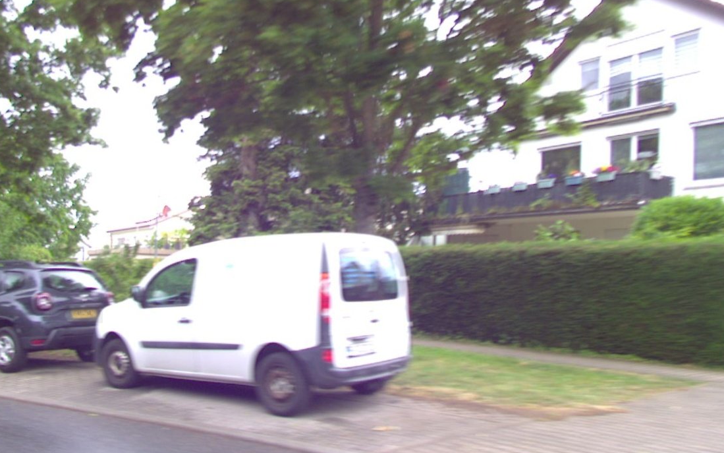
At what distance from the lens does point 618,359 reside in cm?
1104

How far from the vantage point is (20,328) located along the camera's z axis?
886 centimetres

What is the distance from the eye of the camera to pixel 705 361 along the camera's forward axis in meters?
10.9

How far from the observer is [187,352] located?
23.2ft

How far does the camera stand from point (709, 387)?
8.39 m

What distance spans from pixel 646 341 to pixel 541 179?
38.0ft

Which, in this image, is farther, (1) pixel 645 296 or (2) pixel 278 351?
(1) pixel 645 296

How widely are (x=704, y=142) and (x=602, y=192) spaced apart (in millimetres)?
3302

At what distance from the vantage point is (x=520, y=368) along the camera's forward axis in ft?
32.4

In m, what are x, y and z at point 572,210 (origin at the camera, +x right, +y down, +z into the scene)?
(6.42, -0.42, 21.64)

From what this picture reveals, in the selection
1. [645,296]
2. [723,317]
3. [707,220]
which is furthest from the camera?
[707,220]

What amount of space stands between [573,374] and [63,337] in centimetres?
715

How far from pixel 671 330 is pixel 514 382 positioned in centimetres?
441

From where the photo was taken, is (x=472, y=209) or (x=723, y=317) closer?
(x=723, y=317)

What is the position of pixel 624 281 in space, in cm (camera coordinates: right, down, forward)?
(437, 94, 1181)

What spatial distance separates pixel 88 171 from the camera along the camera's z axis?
7403 centimetres

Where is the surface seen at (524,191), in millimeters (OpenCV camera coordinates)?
(5333, -1098, 23284)

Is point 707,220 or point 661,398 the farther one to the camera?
point 707,220

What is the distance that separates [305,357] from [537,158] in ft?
67.7

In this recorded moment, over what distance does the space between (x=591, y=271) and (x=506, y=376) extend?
428cm

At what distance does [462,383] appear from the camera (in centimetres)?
803

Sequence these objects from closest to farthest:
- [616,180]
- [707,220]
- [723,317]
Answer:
[723,317]
[707,220]
[616,180]

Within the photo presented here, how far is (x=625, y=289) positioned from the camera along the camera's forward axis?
1177 cm
